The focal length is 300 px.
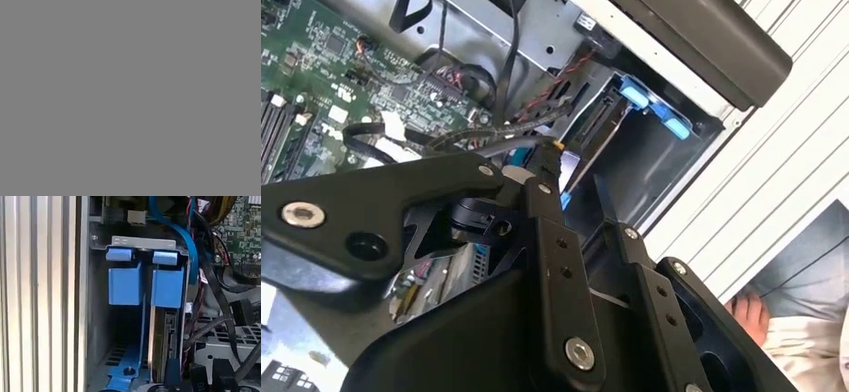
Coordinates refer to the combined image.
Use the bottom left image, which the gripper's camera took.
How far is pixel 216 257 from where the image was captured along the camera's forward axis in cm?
33.1

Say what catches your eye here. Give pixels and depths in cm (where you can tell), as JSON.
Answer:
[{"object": "small black plug", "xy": [201, 387]}, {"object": "disk", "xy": [169, 337], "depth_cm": 22.4}]

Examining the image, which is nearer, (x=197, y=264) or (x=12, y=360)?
(x=197, y=264)

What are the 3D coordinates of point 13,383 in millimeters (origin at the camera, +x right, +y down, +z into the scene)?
(-155, 119, 434)

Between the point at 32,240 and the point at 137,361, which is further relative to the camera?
the point at 32,240

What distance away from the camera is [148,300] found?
0.784 ft

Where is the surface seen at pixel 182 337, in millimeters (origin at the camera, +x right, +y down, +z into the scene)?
(39, 33, 228)

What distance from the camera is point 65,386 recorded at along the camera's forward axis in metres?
0.425

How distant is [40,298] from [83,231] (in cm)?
22.2

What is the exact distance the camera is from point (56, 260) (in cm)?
38.5

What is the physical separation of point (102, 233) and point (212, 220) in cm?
10.4

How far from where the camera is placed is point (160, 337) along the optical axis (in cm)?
22.5

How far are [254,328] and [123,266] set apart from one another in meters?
0.175

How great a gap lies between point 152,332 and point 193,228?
97 mm

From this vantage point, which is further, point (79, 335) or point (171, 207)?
point (171, 207)

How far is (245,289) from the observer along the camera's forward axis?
1.069 feet

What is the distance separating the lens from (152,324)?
22.6 cm

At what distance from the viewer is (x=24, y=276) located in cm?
39.7
